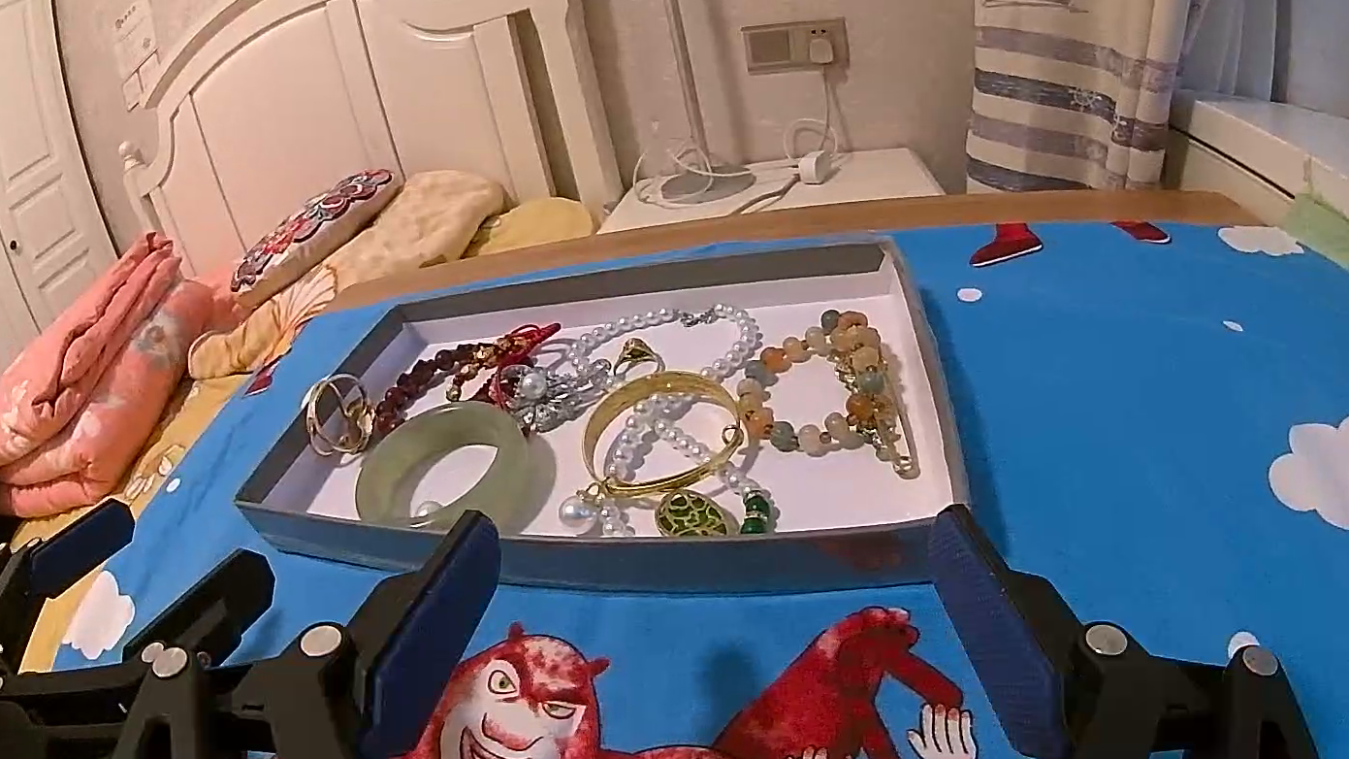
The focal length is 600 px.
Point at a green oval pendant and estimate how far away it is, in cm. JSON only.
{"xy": [683, 513], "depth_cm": 19.3}
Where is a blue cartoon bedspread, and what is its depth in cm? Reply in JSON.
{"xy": [1210, 435], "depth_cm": 17.6}
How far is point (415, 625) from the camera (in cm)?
7.4
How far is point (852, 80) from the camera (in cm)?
93.9
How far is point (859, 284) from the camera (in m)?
0.291
